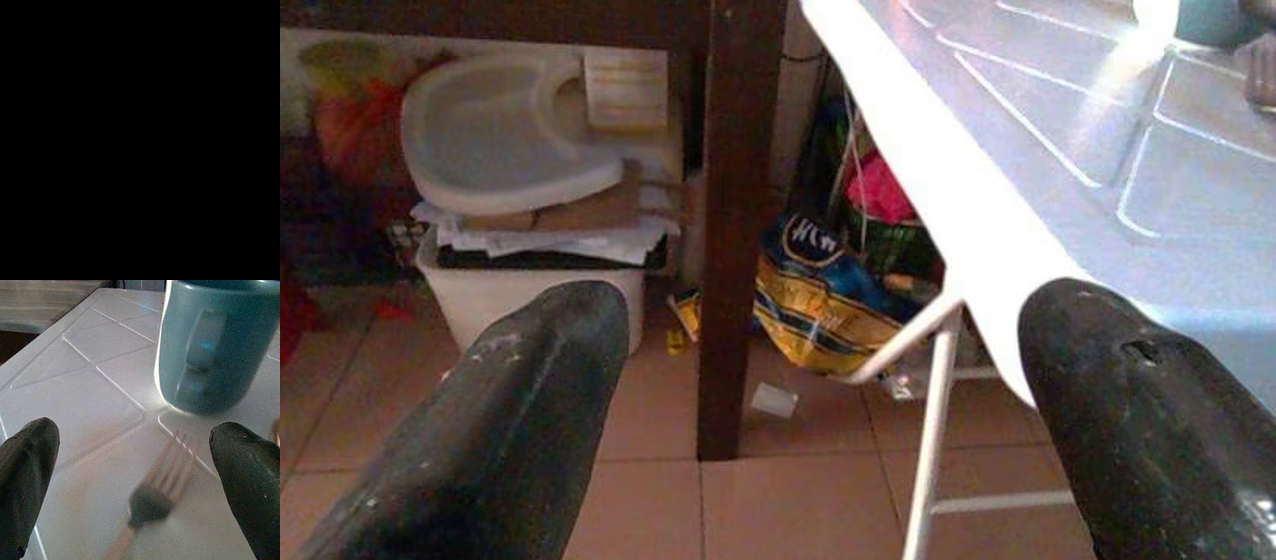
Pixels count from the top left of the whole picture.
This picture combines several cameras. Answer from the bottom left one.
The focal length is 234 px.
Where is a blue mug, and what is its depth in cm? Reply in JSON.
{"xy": [215, 344], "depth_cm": 13.7}
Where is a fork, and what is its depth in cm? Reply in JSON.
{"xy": [154, 493], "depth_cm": 12.8}
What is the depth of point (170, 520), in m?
0.117
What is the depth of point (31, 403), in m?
0.196
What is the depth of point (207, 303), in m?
0.129
